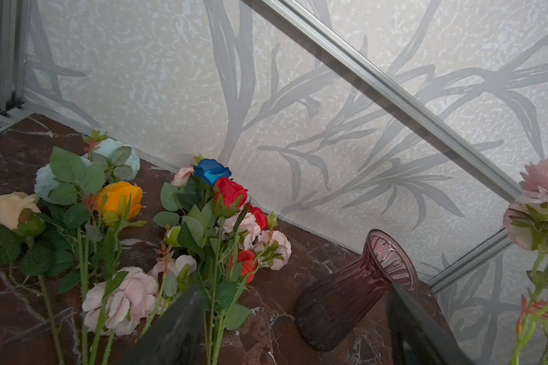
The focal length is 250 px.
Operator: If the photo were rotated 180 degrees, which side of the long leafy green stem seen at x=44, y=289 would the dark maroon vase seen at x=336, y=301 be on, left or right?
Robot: left
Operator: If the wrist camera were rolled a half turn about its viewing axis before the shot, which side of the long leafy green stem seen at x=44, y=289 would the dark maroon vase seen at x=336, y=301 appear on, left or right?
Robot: left
